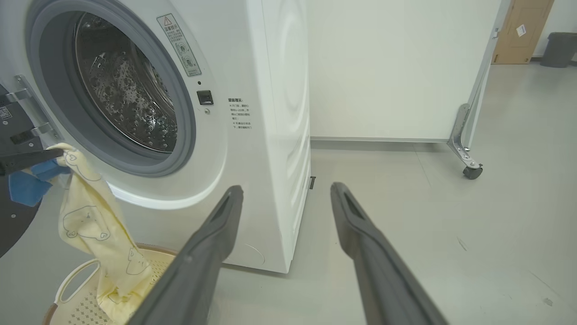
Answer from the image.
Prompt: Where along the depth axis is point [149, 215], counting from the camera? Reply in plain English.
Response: The z-distance from the camera to point [149, 215] is 52 cm.

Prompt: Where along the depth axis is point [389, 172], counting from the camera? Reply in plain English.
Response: The z-distance from the camera to point [389, 172] is 86 cm.

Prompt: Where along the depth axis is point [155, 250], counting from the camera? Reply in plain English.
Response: The z-distance from the camera to point [155, 250] is 50 cm.

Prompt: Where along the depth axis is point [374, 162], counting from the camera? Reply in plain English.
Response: The z-distance from the camera to point [374, 162] is 92 cm.

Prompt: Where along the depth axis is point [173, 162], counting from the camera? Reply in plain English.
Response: The z-distance from the camera to point [173, 162] is 43 cm.

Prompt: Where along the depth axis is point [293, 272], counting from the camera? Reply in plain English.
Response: The z-distance from the camera to point [293, 272] is 56 cm.

